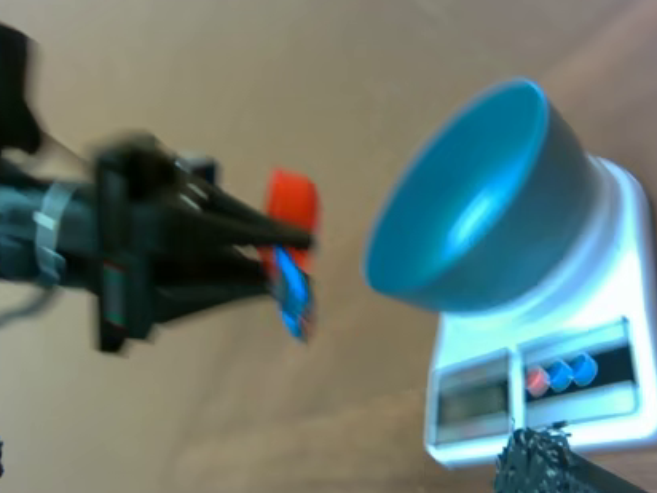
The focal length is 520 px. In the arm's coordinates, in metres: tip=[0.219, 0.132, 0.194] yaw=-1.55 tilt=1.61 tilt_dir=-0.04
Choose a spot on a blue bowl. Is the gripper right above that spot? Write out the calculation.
Blue bowl: pixel (499, 216)
Spot straight below the gripper: below the image
Gap right in the image ≈ 0.068 m
Gap up in the image ≈ 0.195 m
Image right, in the arm's axes = (cos(yaw), sin(yaw)) = (cos(-1.55), sin(-1.55)) = (0.021, -1.000)
Image up, in the arm's axes = (-sin(yaw), cos(yaw)) = (1.000, 0.021)
Move = gap right * image right + gap up * image up = 0.068 * (0.021, -1.000) + 0.195 * (1.000, 0.021) = (0.196, -0.064) m
Target = tip + move = (0.219, 0.132) + (0.196, -0.064) = (0.415, 0.068) m
Distance to move = sqrt(0.196^2 + (-0.064)^2) = 0.206 m
Lined up (within 0.02 m)? 0.206 >= 0.02, so no
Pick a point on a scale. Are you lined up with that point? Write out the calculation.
Scale: pixel (549, 361)
Spot straight below the gripper: below the image
Gap right in the image ≈ 0.022 m
Gap up in the image ≈ 0.177 m
Image right, in the arm's axes = (cos(yaw), sin(yaw)) = (cos(-1.55), sin(-1.55)) = (0.021, -1.000)
Image up, in the arm's axes = (-sin(yaw), cos(yaw)) = (1.000, 0.021)
Move = gap right * image right + gap up * image up = 0.022 * (0.021, -1.000) + 0.177 * (1.000, 0.021) = (0.177, -0.018) m
Target = tip + move = (0.219, 0.132) + (0.177, -0.018) = (0.396, 0.114) m
Distance to move = sqrt(0.177^2 + (-0.018)^2) = 0.178 m
Lined up (within 0.02 m)? 0.178 >= 0.02, so no
